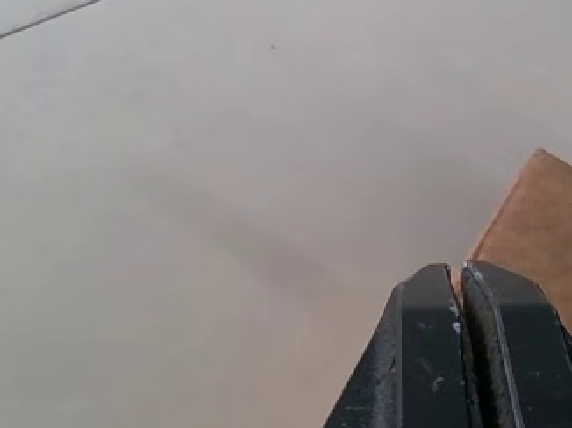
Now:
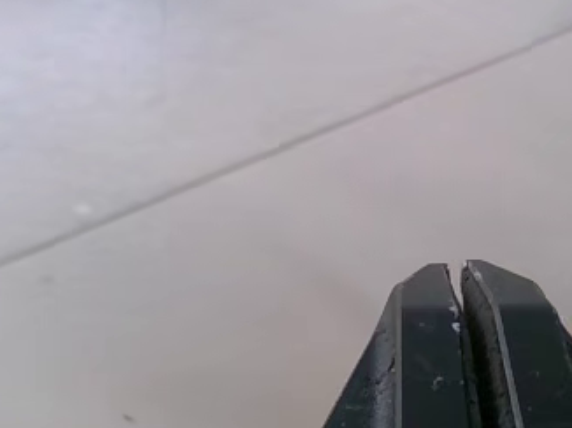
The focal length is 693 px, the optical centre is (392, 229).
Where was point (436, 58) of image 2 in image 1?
out of view
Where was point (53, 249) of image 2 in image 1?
out of view
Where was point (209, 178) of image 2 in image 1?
[44, 21]
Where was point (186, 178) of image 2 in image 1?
[13, 21]
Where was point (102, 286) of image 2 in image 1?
out of view
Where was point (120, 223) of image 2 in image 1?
out of view
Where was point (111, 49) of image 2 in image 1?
out of view
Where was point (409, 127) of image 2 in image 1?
out of view
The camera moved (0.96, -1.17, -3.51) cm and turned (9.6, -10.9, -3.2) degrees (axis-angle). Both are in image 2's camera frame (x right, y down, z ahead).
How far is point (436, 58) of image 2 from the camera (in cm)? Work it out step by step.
In image 1: out of view, so can't triangulate
Depth by eye: about 39.9 cm
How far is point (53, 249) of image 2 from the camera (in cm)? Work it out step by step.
In image 1: out of view, so can't triangulate
Depth by eye: about 23.5 cm
